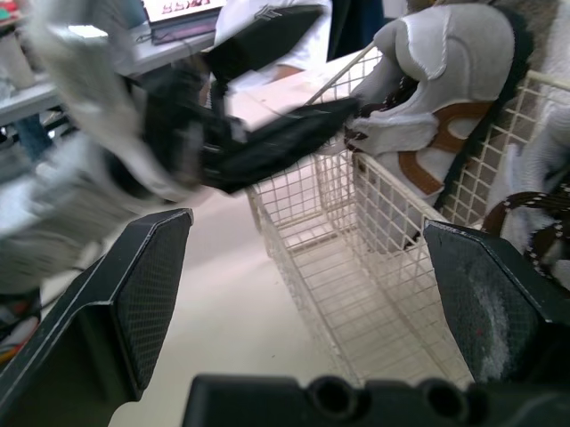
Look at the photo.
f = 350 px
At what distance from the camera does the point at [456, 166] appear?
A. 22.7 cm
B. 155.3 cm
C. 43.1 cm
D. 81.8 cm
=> A
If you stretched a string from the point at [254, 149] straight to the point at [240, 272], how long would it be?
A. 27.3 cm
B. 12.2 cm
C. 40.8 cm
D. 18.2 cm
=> D
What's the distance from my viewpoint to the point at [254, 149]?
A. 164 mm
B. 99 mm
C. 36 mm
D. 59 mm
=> A
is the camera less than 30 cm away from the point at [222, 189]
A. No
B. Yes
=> B
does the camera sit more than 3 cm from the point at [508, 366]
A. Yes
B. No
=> A
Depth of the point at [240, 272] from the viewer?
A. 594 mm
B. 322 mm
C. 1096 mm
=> B
